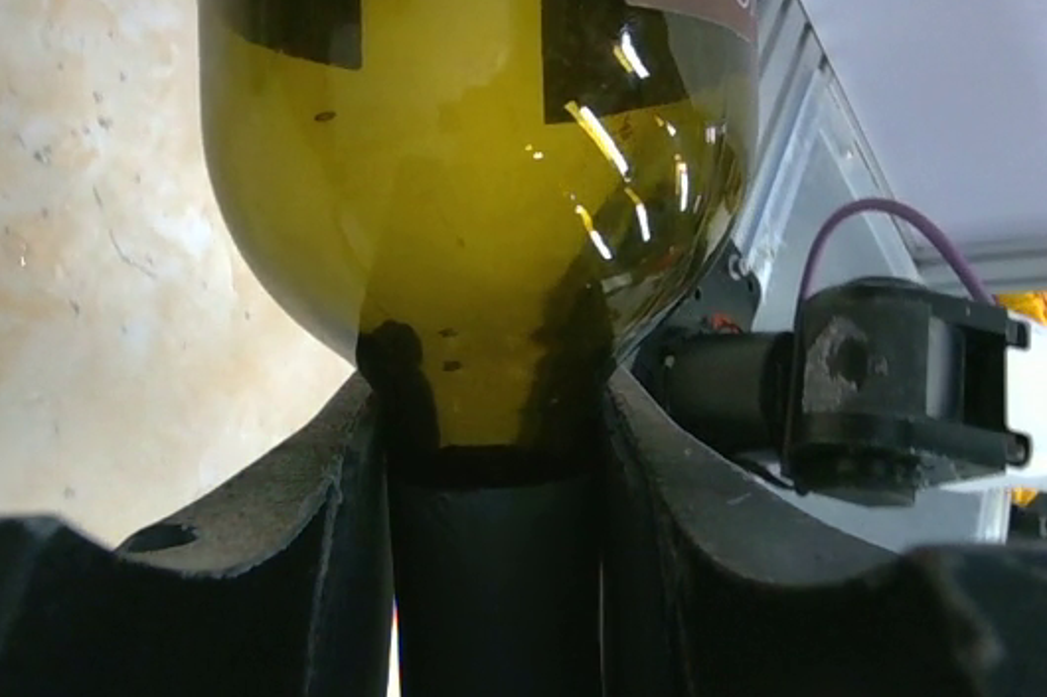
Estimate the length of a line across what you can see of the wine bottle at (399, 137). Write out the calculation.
Actual span ≈ 6.2 cm
Endpoints: (204, 137), (727, 137)
Span in pixels = 727 − 204 = 523 px
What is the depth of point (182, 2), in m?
0.27
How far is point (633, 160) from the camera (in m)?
0.09
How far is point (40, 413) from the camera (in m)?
0.23
